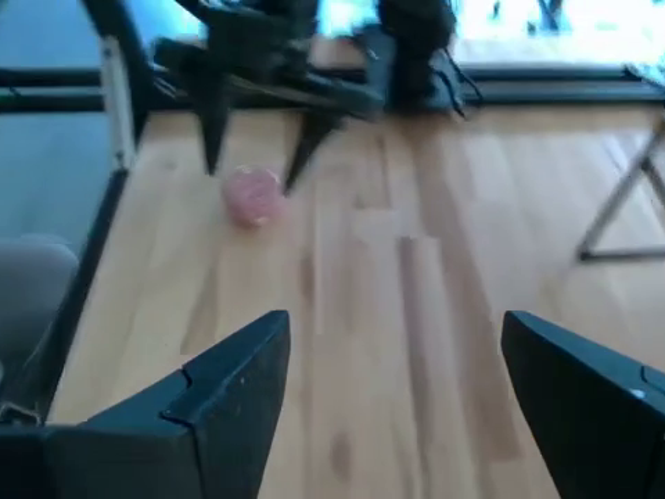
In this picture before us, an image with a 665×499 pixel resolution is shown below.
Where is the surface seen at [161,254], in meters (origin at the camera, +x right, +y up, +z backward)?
(-0.182, -0.005, -0.493)

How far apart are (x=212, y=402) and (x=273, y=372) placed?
0.028 metres

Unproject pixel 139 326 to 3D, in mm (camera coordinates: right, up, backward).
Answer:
(-186, -74, -445)

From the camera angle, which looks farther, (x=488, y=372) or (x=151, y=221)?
(x=151, y=221)

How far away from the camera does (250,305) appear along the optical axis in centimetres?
45.3

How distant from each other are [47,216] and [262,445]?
184.8 cm

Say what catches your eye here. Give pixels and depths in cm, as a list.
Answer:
- pink holder [251,194]: 48.5 cm

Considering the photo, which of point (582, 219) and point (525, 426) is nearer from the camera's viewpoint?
point (525, 426)

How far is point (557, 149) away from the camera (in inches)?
22.31

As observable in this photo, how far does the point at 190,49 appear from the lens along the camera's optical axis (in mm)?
351

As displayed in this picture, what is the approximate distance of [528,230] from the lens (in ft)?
1.620

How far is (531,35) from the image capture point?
2.290ft

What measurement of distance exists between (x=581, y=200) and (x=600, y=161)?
0.080 meters

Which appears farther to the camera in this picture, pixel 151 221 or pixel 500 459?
pixel 151 221

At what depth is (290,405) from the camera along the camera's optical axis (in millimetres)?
396

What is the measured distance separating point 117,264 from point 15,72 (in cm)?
36.5

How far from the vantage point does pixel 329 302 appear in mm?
452

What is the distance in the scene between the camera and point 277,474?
0.365 m
